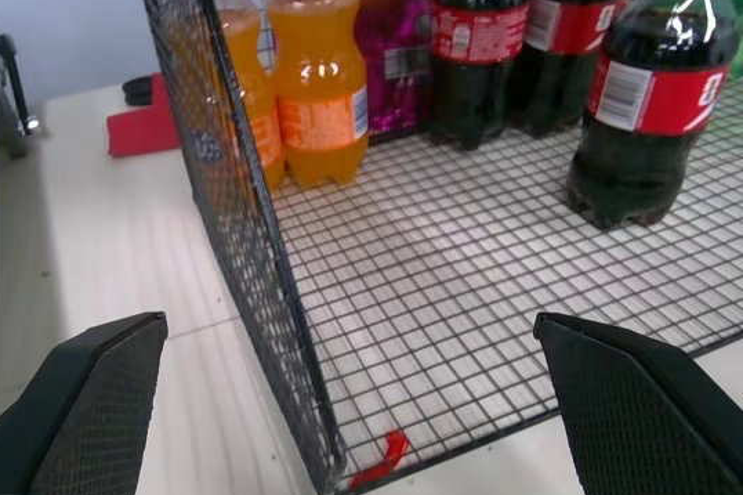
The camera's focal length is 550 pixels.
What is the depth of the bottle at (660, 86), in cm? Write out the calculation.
Physical size ~ 6.0 cm
Edge pixels: (598, 60), (712, 108)
Size in pixels = sqrt((712 - 598)**2 + (108 - 60)**2) = 124 px
Distance from the camera = focal length * physical size / size in pixels = 550 * 6.0 / 124 = 26.6 cm
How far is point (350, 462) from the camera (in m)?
0.230
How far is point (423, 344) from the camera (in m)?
0.274
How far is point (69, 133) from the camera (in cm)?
50.0
